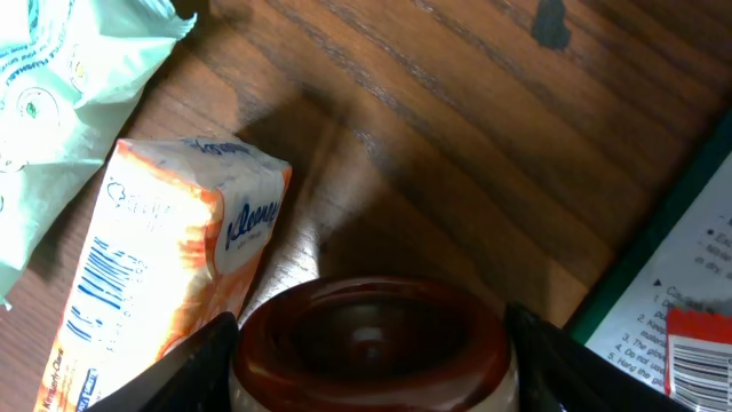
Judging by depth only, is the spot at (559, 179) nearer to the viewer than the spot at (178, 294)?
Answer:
No
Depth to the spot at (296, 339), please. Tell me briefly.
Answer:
It's roughly 91 mm from the lens.
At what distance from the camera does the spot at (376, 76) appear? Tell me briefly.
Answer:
111 mm.
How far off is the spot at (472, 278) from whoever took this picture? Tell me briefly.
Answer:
Somewhere near 118 mm.
